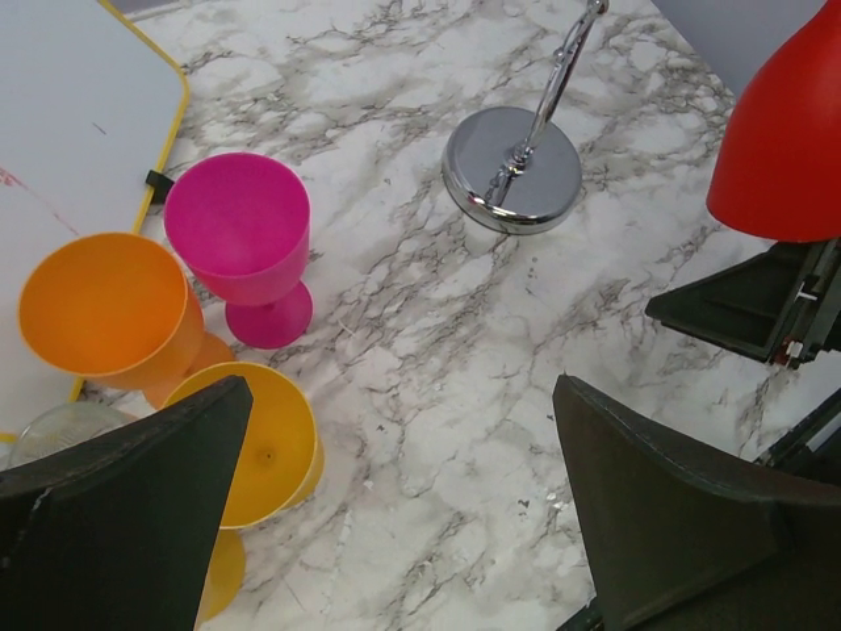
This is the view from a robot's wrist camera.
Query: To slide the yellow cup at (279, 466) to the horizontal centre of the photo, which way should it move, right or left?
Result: Right
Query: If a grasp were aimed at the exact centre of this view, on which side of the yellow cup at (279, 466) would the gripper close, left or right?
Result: Right
